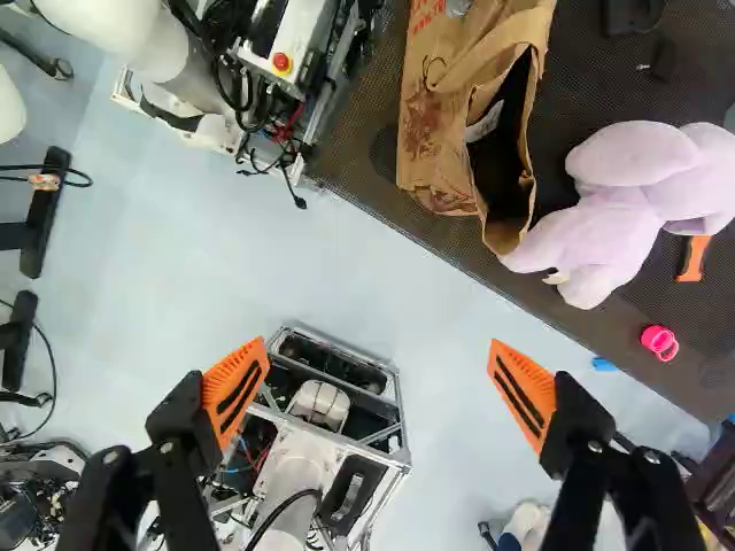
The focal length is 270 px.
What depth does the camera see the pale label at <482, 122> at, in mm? 238mm.
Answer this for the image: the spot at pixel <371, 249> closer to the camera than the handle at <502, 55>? No.
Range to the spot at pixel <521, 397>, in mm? 139mm.
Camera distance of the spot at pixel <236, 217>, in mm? 1128mm.
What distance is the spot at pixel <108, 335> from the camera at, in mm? 1256mm.
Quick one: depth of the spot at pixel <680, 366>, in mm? 585mm.
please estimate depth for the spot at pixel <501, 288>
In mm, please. 546mm.
